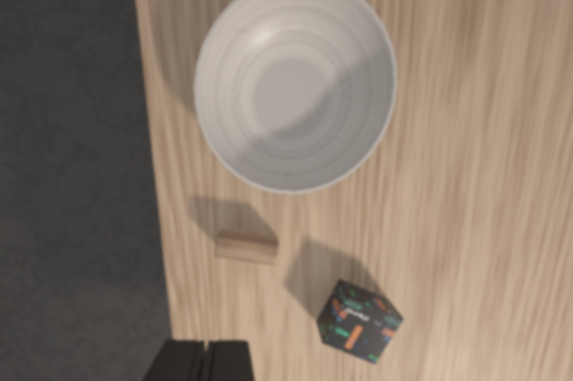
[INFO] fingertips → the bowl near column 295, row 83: 33.9 cm
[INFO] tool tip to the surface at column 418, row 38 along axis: 30.5 cm
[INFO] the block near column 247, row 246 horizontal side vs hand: right
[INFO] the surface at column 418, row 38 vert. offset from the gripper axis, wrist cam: up by 17.0 cm
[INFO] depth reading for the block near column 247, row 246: 37.6 cm
